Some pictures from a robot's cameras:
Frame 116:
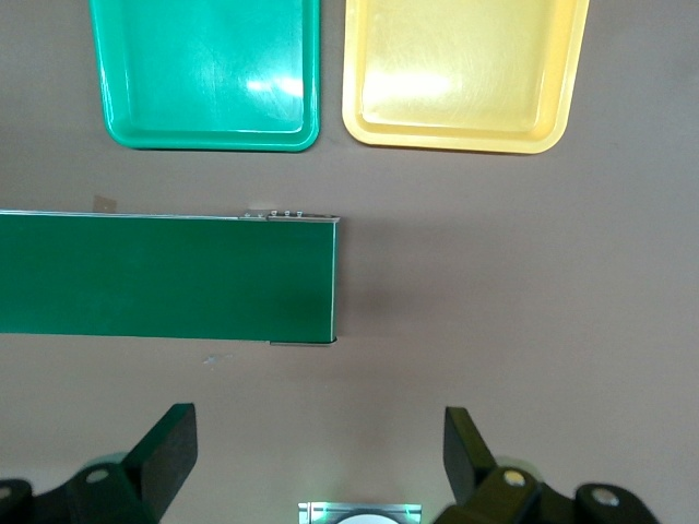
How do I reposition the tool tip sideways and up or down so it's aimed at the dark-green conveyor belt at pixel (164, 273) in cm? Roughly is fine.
The move is 21 centimetres to the left and 1 centimetre up.
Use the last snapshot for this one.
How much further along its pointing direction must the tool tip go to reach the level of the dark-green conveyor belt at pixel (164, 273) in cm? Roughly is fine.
34 centimetres more.
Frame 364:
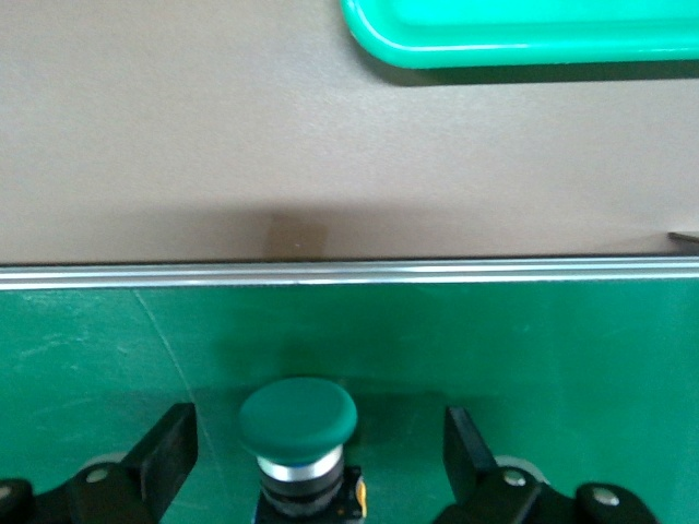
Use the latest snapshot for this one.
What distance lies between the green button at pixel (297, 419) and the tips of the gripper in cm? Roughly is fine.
3 centimetres in a straight line.
